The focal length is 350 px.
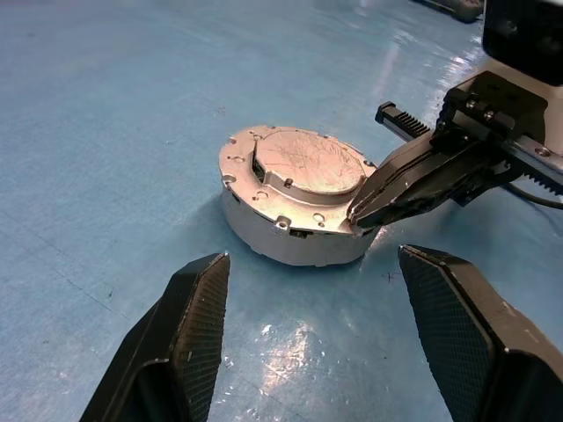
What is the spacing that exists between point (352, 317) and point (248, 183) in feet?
0.273

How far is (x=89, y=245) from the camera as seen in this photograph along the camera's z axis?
0.173 meters

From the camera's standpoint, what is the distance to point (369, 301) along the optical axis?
0.586 ft

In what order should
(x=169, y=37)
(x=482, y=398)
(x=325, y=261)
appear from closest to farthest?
(x=482, y=398)
(x=325, y=261)
(x=169, y=37)

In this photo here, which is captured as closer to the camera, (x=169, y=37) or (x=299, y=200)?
(x=299, y=200)

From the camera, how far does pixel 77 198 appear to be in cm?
19.3

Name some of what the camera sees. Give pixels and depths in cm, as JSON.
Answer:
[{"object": "motor housing", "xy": [283, 236], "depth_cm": 16.3}, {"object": "lid", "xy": [310, 165], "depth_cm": 18.0}]

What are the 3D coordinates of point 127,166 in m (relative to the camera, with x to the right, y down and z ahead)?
(-0.098, -0.029, 0.218)

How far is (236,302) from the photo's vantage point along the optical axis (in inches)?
6.46

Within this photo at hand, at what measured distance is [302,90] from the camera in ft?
1.148

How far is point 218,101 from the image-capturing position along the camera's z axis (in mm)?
302

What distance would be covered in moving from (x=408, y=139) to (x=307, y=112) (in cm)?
13.4

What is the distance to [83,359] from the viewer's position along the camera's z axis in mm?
136

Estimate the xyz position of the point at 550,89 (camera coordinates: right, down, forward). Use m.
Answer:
(0.120, -0.056, 0.156)

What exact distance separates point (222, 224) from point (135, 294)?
0.060 m

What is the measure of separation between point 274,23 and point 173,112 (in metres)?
0.262

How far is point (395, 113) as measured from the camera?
218mm

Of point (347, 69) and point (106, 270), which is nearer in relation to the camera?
point (106, 270)
